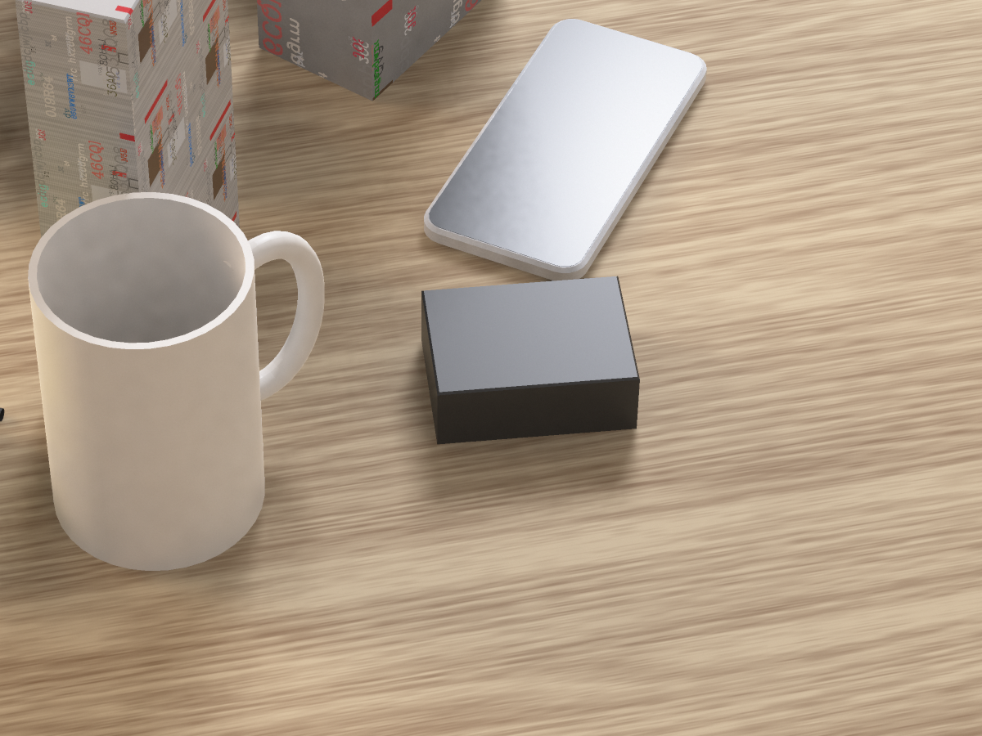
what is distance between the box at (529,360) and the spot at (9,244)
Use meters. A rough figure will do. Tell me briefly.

My estimate is 0.2 m.

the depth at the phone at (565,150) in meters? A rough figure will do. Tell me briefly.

1.4 m.

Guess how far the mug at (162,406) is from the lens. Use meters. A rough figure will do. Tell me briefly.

It's 1.2 m away.

